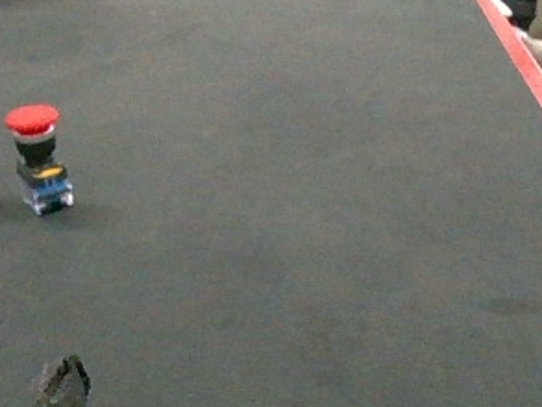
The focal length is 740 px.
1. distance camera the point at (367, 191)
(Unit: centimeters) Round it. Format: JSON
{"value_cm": 62}
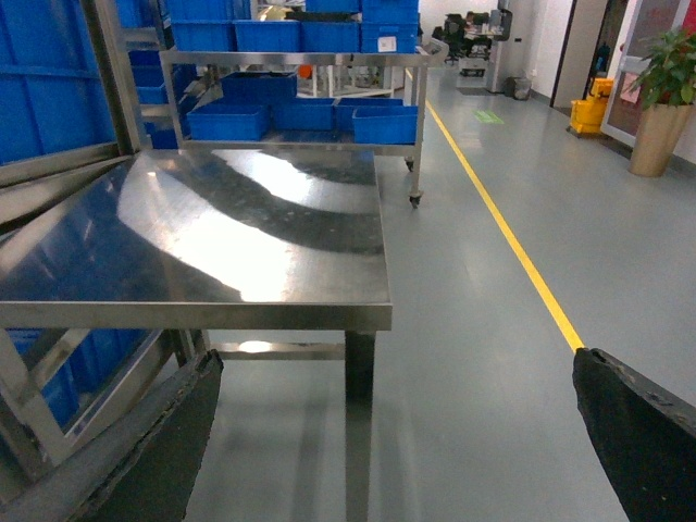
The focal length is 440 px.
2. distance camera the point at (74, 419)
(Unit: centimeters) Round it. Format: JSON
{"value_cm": 94}
